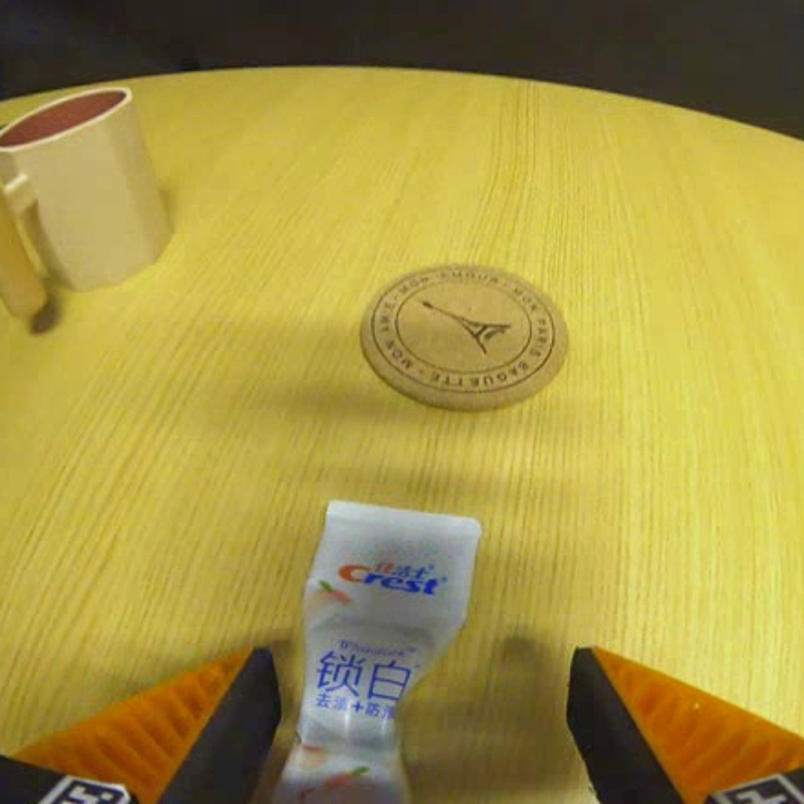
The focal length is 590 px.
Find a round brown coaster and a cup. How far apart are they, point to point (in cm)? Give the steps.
Round brown coaster: pixel (463, 333), depth ≈ 26.3 cm
Cup: pixel (57, 209), depth ≈ 22.5 cm
Gap in the image plane ≈ 20.3 cm
Depth gap = 26.3 − 22.5 = 3.8 cm
Total distance = √(gap in the image plane² + depth gap²) = √(20.3² + 3.8²) = 20.7 cm
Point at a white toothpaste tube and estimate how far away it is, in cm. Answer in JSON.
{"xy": [333, 803], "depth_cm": 11.5}
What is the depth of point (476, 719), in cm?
15.6
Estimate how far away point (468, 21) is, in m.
0.417
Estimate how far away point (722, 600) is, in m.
0.181
